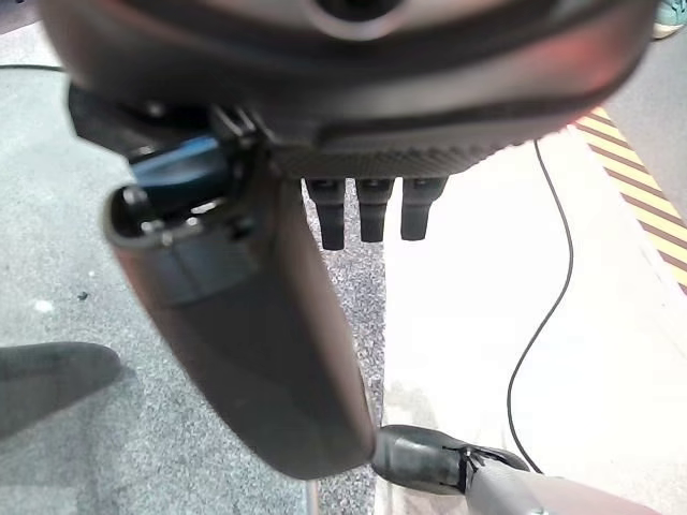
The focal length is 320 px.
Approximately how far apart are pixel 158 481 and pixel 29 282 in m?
0.388

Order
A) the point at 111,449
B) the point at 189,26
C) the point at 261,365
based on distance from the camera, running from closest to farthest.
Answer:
the point at 189,26
the point at 261,365
the point at 111,449

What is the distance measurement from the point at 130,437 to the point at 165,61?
0.546 m

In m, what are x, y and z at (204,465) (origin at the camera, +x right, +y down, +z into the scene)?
(-0.180, 0.262, 0.424)

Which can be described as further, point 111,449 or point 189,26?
point 111,449

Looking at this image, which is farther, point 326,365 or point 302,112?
point 326,365

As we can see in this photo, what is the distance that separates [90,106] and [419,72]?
4.5cm

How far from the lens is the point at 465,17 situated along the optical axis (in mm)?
39

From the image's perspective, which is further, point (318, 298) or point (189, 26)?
point (318, 298)

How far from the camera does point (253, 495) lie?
0.409 metres

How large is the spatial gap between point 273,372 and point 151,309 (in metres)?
0.026

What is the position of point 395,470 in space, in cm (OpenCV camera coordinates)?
(7.5, 28.6, 45.0)

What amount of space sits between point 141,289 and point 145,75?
0.031 m

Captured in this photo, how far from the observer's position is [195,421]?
448 mm

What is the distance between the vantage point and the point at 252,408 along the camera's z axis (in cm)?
6.8

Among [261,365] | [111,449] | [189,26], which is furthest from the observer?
[111,449]

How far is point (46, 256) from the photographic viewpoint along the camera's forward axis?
21.21 inches

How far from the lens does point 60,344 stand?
1.474 ft

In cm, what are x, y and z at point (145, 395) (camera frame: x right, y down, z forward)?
(-28.1, 18.5, 46.2)

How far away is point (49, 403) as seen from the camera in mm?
447

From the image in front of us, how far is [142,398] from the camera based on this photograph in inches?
18.12

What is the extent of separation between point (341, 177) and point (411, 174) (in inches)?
0.59

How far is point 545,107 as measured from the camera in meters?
0.047
